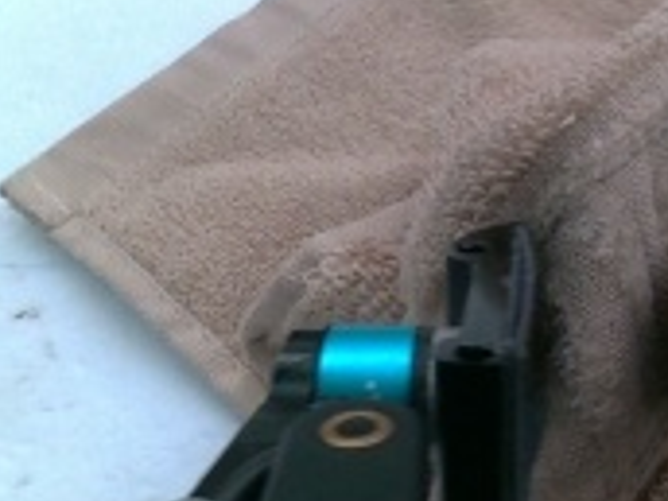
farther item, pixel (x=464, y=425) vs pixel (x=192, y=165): pixel (x=192, y=165)
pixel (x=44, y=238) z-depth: 20.1 centimetres
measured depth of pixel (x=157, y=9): 23.6 centimetres
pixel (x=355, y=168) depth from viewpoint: 19.5 centimetres
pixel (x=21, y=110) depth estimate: 22.2 centimetres
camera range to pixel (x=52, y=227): 19.7 centimetres
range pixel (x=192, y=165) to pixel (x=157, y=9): 5.6 centimetres
